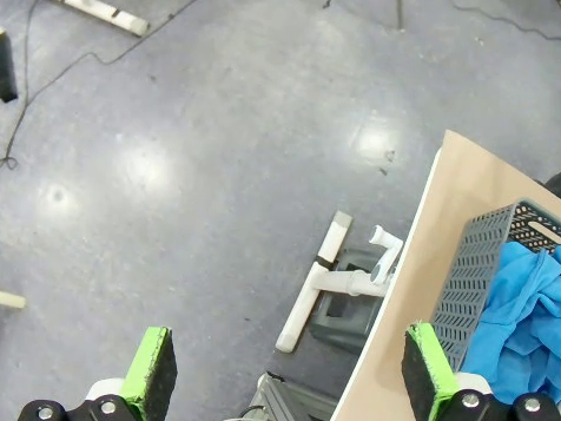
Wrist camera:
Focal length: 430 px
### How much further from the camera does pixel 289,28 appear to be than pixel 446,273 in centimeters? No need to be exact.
Roughly 95 centimetres farther from the camera.

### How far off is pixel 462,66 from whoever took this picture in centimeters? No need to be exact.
Pixel 462,66 sits about 166 centimetres away.

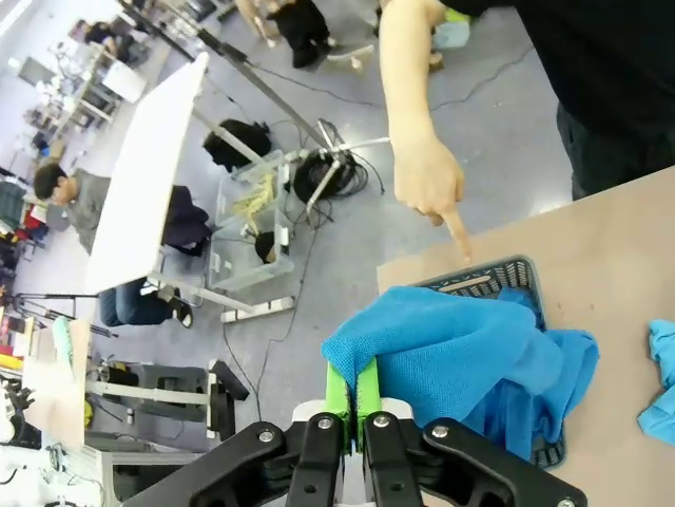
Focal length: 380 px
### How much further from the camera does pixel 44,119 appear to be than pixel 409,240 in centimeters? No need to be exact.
Roughly 324 centimetres farther from the camera.

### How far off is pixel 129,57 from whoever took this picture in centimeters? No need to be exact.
Pixel 129,57 sits about 540 centimetres away.

